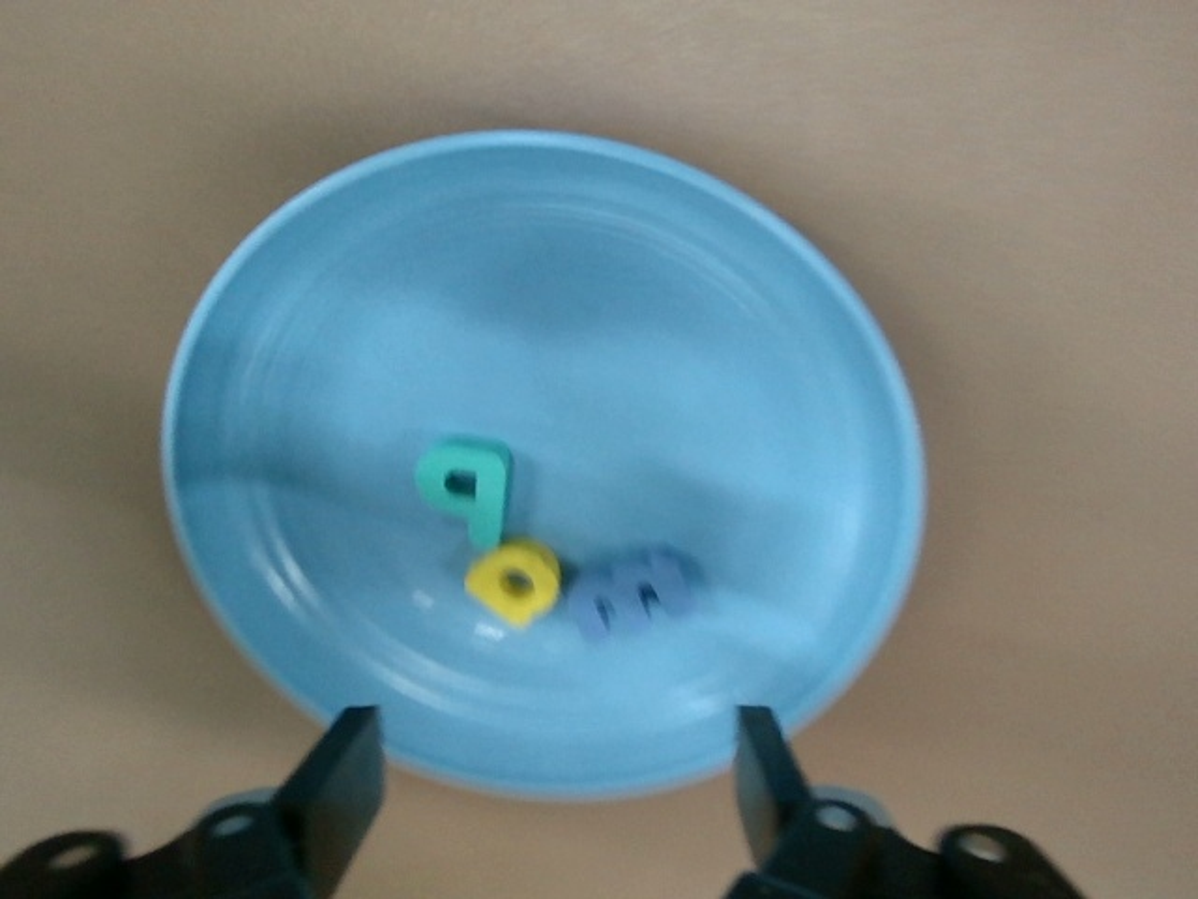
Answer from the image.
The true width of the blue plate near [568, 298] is 19.5 cm.
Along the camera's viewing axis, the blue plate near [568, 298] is 18.5 cm out.
